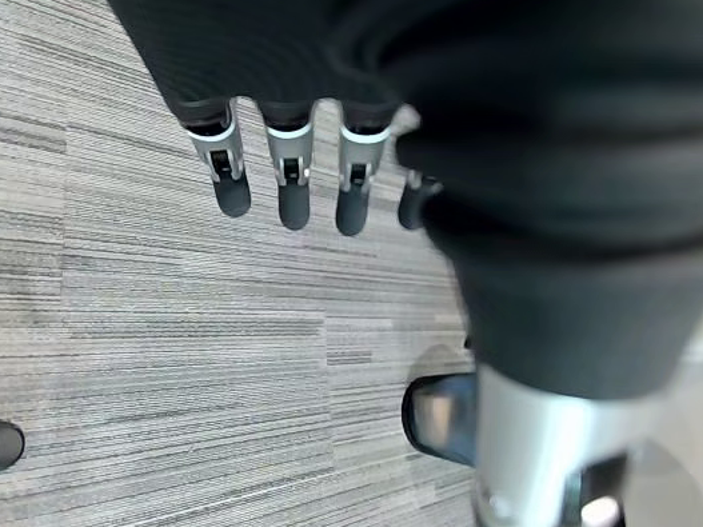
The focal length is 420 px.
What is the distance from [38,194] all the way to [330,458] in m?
0.590

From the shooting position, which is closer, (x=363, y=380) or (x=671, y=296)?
(x=671, y=296)

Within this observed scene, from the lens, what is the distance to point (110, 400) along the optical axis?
54.5cm

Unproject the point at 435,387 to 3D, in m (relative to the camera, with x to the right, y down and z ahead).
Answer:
(0.173, 0.256, 0.847)

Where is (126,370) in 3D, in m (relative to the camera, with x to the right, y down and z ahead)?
(-0.304, 0.145, 0.564)

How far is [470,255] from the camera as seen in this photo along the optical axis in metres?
0.068

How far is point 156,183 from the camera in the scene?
630mm

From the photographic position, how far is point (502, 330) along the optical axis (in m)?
0.070

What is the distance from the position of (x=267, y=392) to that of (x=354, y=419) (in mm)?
186

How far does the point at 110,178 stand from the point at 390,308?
53.9cm

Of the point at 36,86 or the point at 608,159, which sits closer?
the point at 608,159

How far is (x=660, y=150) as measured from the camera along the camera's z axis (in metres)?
0.052

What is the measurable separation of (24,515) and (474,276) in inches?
24.99

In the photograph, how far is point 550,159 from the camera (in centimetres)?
5.6

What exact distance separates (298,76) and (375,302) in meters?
0.775

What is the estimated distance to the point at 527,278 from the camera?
61 mm

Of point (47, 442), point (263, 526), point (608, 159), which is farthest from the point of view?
point (263, 526)

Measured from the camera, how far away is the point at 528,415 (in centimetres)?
7.6

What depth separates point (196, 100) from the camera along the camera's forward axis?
9.3 cm

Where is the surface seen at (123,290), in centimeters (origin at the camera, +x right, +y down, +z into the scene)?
(-31.3, 3.7, 57.9)

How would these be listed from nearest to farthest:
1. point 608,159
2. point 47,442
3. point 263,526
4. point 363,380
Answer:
1. point 608,159
2. point 47,442
3. point 263,526
4. point 363,380

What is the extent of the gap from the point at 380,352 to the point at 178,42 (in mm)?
792

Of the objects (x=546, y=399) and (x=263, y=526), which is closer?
(x=546, y=399)
